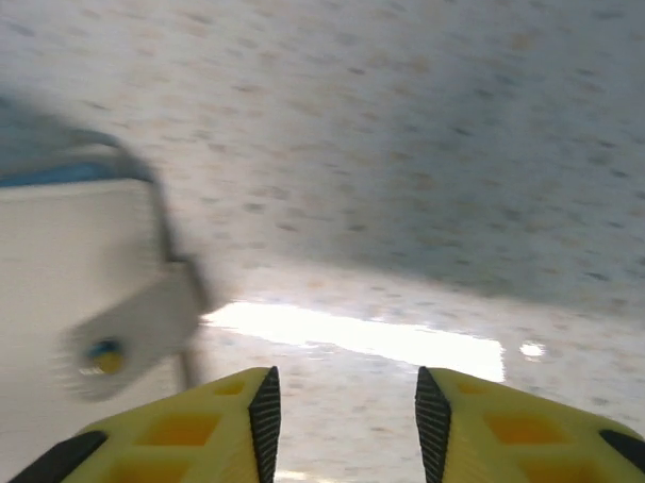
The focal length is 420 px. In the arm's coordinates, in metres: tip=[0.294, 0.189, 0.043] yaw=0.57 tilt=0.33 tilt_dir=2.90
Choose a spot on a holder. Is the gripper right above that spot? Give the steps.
Holder: at (75, 266)
Spot straight below the gripper: (373, 321)
Error right in the image ≈ -0.109 m
Error up in the image ≈ 0.011 m
Image right, in the arm's axes = (cos(yaw), sin(yaw)) = (cos(0.57), sin(0.57)) = (0.842, 0.540)
Image up, in the arm's axes = (-sin(yaw), cos(yaw)) = (-0.540, 0.842)
Move = error right × image right + error up × image up = -0.109 × (0.842, 0.540) + 0.011 × (-0.540, 0.842) = (-0.098, -0.050) m
New position = tip + move = (0.294, 0.189) + (-0.098, -0.050) = (0.196, 0.139) m
Length of the move = √((-0.098)² + (-0.050)²) = 0.110 m
Lined up (within 0.02 m)? 0.110 ≥ 0.02, so no
